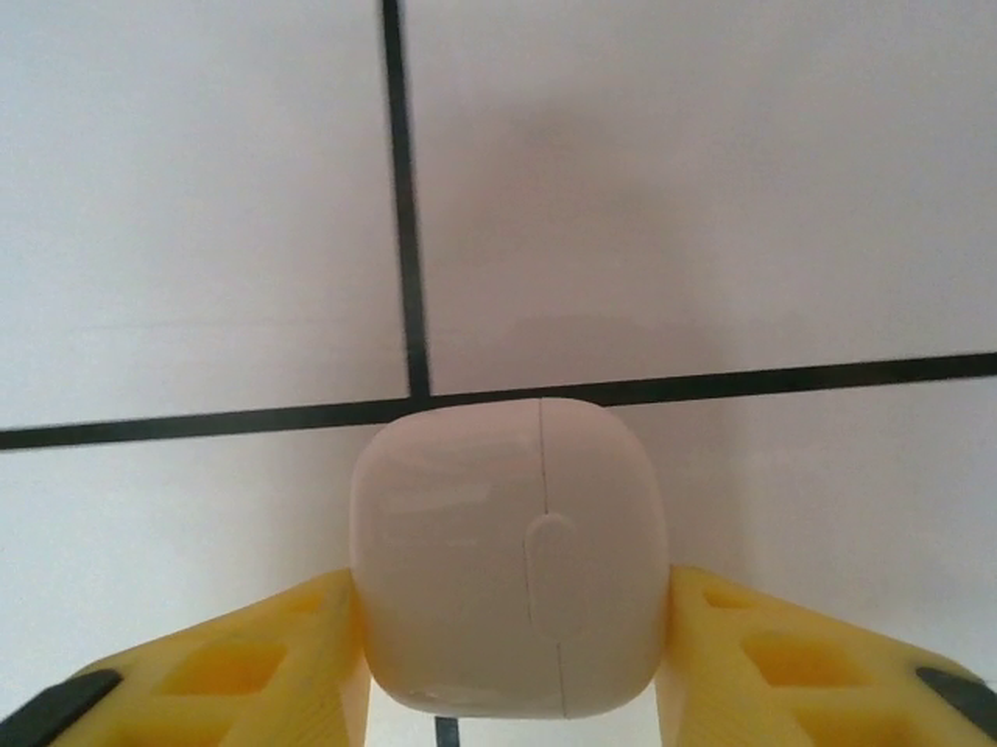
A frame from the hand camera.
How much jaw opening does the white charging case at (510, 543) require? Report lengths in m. 0.043 meters
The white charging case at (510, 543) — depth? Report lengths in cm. 8.1 centimeters
